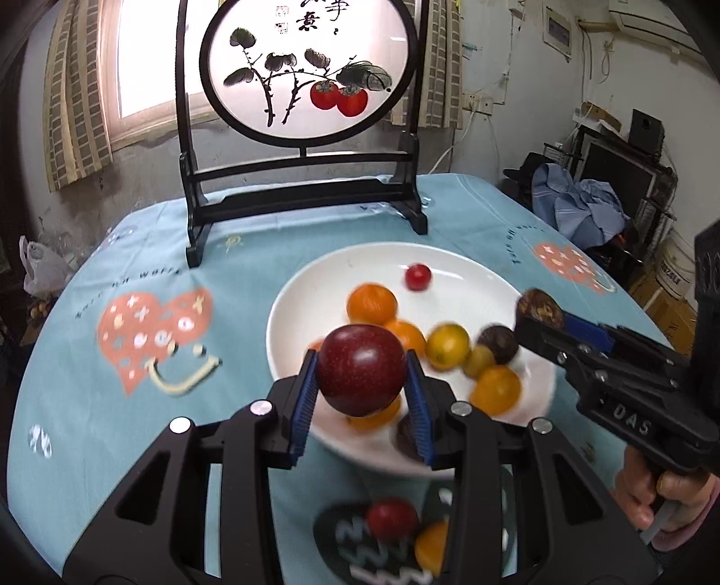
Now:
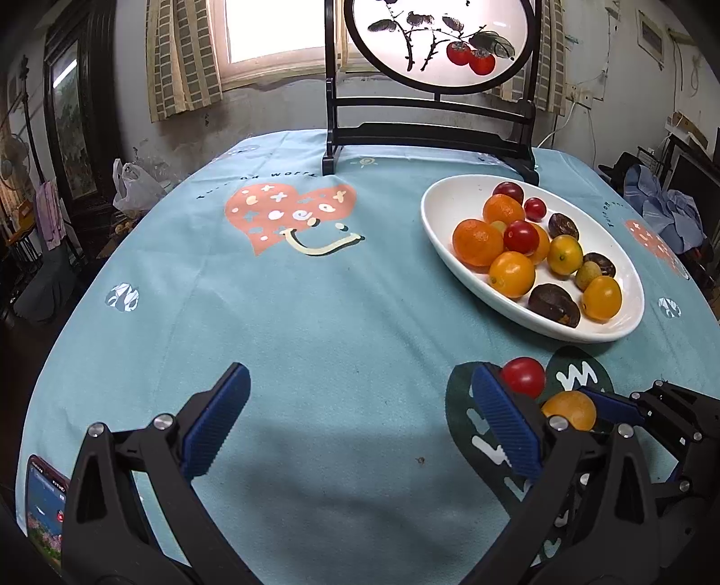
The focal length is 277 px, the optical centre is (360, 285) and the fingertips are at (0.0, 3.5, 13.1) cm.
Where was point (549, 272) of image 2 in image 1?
[429, 367]
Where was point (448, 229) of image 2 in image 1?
[308, 336]
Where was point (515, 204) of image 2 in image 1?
[383, 295]
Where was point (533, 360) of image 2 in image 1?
[398, 500]
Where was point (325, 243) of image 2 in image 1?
[184, 377]
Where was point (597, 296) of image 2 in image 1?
[489, 394]
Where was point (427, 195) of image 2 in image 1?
[279, 300]
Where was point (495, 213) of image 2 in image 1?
[358, 311]
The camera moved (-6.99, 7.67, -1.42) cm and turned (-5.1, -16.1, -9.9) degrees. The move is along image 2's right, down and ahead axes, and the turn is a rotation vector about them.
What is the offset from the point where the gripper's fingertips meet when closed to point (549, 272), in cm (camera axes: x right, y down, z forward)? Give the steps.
Match in image 1: (429, 367)
Lens distortion: too large to triangulate
Depth by eye: about 21.9 cm
Right of the camera: about 18.0 cm
Down from the camera: about -1.3 cm
Offset = (right, down, depth) - fingertips = (18.0, -1.3, 21.9) - (0.0, 3.5, 13.1) = (18.0, -4.8, 8.8) cm
Between the fingers? no
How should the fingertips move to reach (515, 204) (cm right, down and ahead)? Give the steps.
Match in image 1: (383, 295)
Lens distortion: too large to triangulate
Depth by eye: about 23.5 cm
Right of the camera: about 15.4 cm
Down from the camera: about -8.0 cm
Offset = (right, down, depth) - fingertips = (15.4, -8.0, 23.5) - (0.0, 3.5, 13.1) = (15.4, -11.5, 10.4) cm
Between the fingers? no
